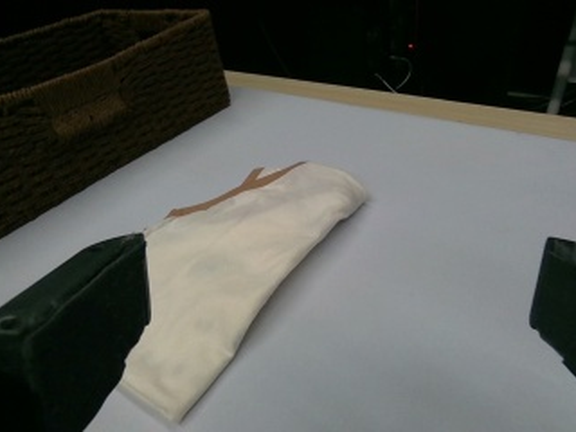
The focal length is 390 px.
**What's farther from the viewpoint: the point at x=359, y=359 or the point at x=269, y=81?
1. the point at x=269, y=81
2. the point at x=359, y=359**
1. the point at x=269, y=81

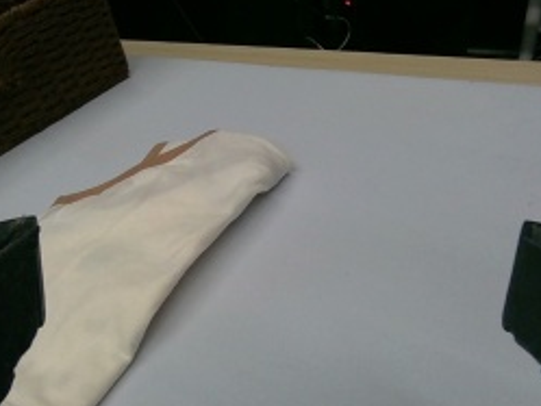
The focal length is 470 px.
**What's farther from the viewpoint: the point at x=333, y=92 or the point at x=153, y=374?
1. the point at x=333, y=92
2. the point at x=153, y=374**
1. the point at x=333, y=92

